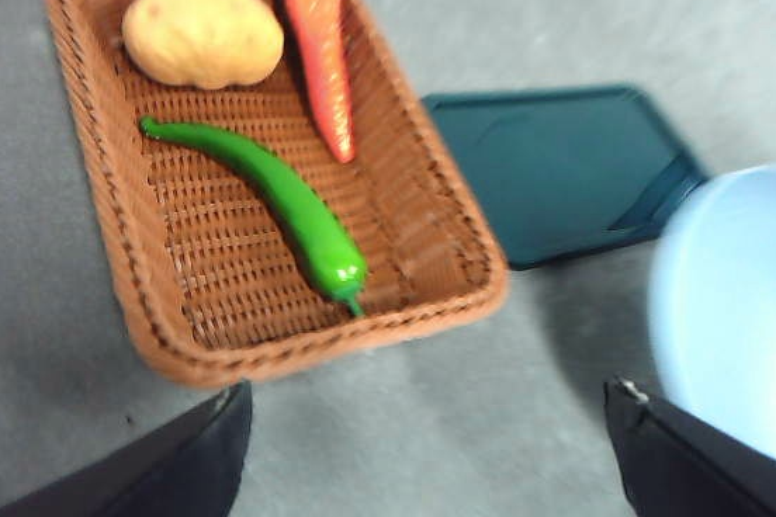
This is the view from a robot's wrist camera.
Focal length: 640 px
**Quick sanity check: is the potato at column 200, row 31 closer than 20 centimeters to the end effector tips? (yes/no)**
No

**What is the distance that the fingertips are from the pepper at column 274, row 194? Reply in plain English.**
About 25.4 centimeters straight-line.

**what sideways move puts the gripper in line with the basket at column 128, row 256? Reply in plain English.**
Around 13.4 centimeters to the left.

**Left or right: where is the carrot at column 321, row 51 relative to the jaws? Reply in plain English.**
Left, I think.

**Determine the axial distance between the fingertips and the carrot at column 321, row 51. Reply in plain English.**
31.8 centimeters more.

**In the end effector's frame, where vertically is the carrot at column 321, row 51 compared with the gripper's line of pointing? Reply in plain English.**
Target offset 6.0 centimeters up.

**how much further does the gripper need to advance to be level with the basket at column 128, row 256
Reply in plain English.**
Roughly 15.4 centimeters.

